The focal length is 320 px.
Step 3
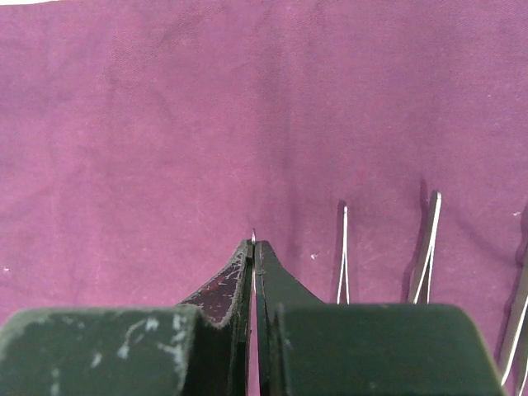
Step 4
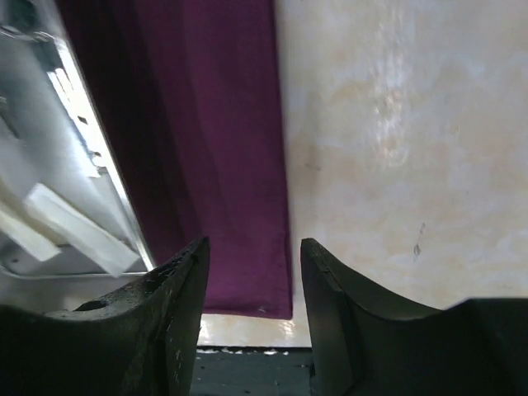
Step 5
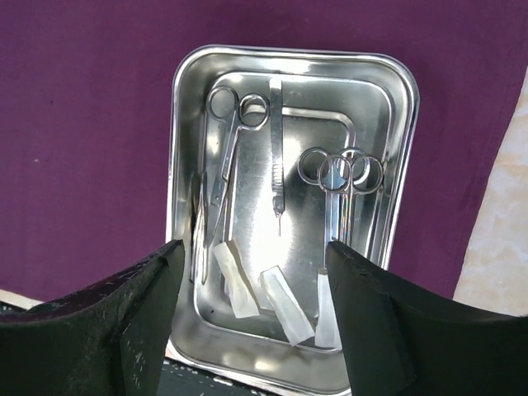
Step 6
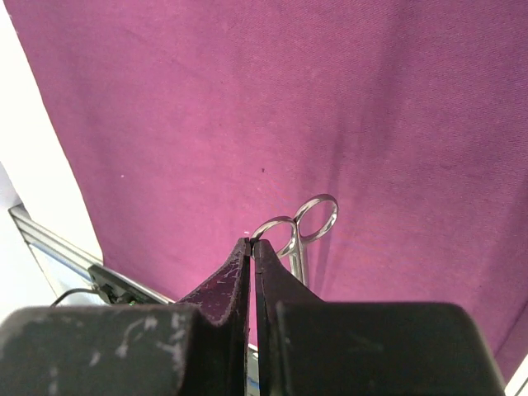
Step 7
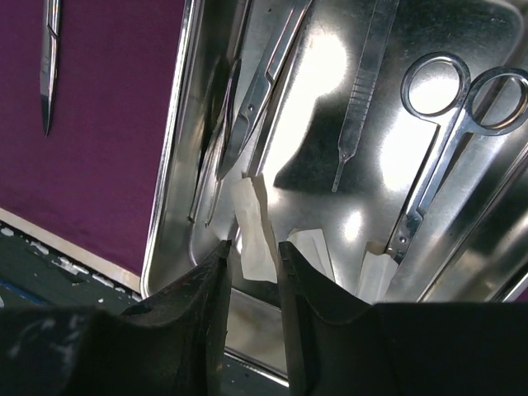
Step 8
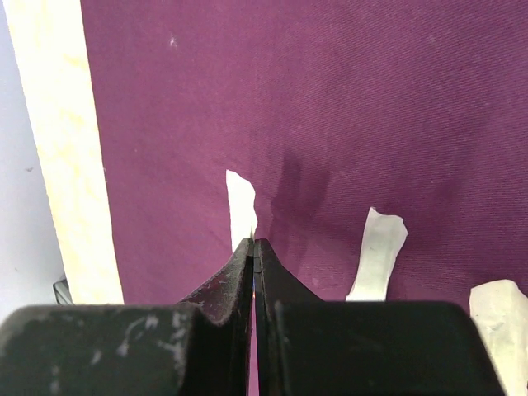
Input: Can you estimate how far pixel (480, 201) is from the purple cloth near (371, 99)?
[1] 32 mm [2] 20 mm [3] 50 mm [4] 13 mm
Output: 3
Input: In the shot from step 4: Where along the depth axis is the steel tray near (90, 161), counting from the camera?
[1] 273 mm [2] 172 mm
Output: 2
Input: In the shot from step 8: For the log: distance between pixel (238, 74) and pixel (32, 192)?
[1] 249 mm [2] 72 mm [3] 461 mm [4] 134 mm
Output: 3
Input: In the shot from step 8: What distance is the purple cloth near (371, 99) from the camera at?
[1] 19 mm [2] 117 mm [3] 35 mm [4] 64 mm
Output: 2
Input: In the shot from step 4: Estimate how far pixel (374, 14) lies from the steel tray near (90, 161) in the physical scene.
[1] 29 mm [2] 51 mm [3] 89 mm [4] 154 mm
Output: 4
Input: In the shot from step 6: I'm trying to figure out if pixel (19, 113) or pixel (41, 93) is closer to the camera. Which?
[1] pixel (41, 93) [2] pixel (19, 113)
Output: 1
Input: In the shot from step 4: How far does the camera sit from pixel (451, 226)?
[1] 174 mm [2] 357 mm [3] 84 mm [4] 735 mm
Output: 1
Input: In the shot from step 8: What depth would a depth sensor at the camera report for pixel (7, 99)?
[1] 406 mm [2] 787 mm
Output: 1
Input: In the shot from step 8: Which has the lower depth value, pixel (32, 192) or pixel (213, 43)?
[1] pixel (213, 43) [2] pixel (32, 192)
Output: 1
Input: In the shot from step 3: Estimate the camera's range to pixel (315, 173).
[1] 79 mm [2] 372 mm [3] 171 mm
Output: 3
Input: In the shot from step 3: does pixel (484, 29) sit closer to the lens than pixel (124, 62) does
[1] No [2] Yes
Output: 2
